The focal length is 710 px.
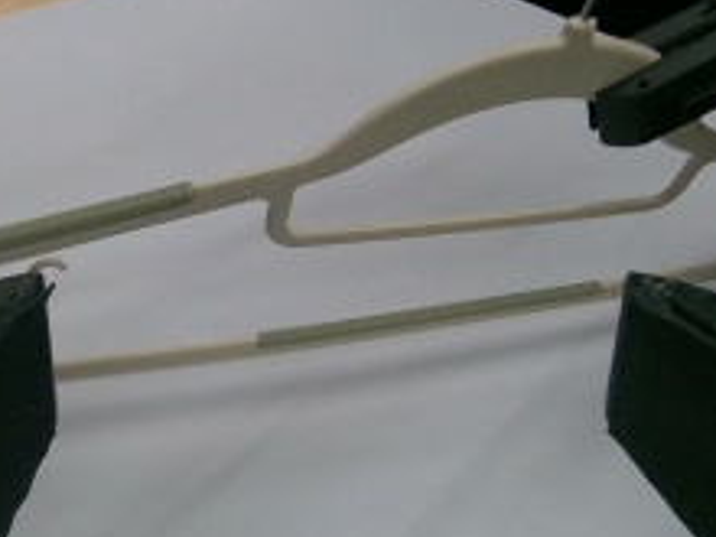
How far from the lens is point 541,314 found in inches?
12.82

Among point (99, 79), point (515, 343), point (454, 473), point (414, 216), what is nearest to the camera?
point (454, 473)

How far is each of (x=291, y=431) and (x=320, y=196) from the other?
0.462ft

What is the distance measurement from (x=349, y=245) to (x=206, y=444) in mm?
126

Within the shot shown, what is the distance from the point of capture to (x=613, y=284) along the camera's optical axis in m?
0.34

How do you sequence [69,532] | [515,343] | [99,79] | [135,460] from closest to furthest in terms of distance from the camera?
[69,532] → [135,460] → [515,343] → [99,79]

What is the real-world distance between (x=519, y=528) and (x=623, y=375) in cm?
16.7

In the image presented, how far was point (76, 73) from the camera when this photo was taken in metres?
0.40

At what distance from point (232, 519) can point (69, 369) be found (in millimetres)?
83

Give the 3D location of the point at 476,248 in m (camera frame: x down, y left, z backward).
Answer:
(-0.009, -0.055, -0.350)

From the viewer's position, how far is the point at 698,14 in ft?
0.74

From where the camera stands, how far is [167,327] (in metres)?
0.28

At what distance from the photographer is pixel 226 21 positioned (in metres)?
0.48

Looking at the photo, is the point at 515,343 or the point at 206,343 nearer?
the point at 206,343

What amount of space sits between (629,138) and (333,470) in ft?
0.47

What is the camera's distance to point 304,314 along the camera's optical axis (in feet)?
0.98

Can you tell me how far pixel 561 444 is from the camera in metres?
0.28

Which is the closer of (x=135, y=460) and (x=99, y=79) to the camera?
(x=135, y=460)

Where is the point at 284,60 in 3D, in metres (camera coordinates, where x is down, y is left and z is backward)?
(-0.136, 0.049, -0.457)

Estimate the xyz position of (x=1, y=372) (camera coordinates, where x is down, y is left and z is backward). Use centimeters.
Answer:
(1.2, 4.0, -7.5)

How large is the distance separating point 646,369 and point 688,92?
0.14 metres

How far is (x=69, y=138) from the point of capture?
0.36 metres

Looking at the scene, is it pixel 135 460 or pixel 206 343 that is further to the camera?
pixel 206 343
